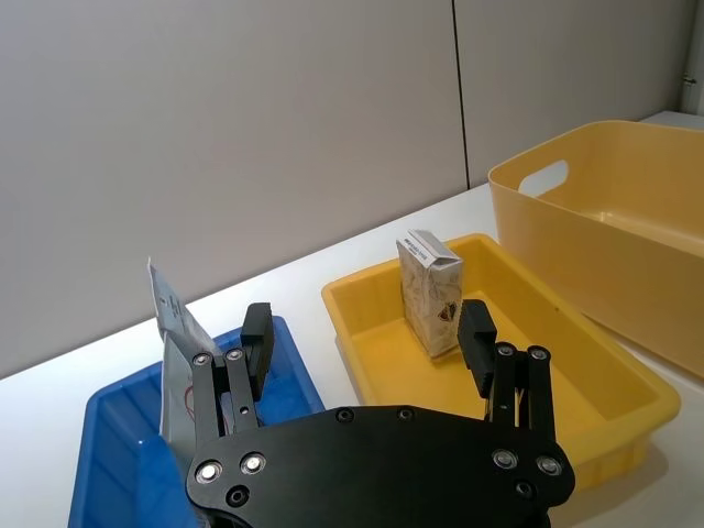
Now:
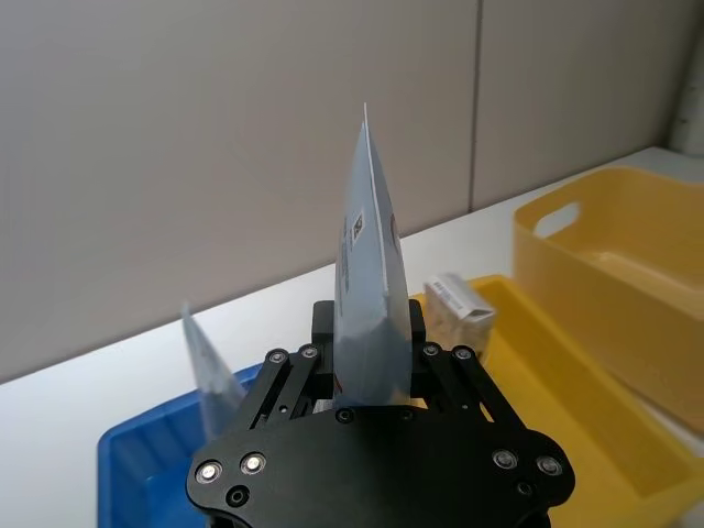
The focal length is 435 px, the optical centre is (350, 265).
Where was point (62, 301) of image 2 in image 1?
[68, 288]
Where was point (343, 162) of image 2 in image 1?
[327, 143]
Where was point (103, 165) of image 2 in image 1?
[95, 155]
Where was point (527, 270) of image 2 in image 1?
[507, 226]
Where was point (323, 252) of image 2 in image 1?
[318, 235]
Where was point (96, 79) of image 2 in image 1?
[80, 75]
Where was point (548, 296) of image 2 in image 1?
[530, 251]
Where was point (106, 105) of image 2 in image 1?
[91, 98]
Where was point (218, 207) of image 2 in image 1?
[207, 192]
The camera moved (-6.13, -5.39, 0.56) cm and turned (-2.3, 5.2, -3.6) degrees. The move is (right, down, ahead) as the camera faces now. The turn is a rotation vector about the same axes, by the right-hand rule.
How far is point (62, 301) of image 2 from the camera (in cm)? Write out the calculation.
Same point in image 1: (68, 288)
Lens distortion: small
Corrected for the turn = (68, 288) rotated by (2.3, -5.2, 3.6) degrees = (8, 251)
Shift in x = 8 - 62 = -54 px
Pixels from centre = 8 - 350 = -342 px
Depth = (focal length × move right - pixels from centre × move ahead) / shift = (435 × (-6.13) - (-342) × 0.56) / (-54) = (-2666.55 - (-191.52)) / (-54) = -2475.03 / (-54) = 45.8 cm
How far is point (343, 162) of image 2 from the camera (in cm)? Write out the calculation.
Same point in image 1: (327, 143)
Lens distortion: small
Corrected for the turn = (327, 143) rotated by (2.3, -5.2, 3.6) degrees = (295, 120)
Shift in x = 295 - 343 = -48 px
Pixels from centre = 295 - 350 = -55 px
Depth = (focal length × move right - pixels from centre × move ahead) / shift = (435 × (-6.13) - (-55) × 0.56) / (-48) = (-2666.55 - (-30.8)) / (-48) = -2635.75 / (-48) = 54.9 cm
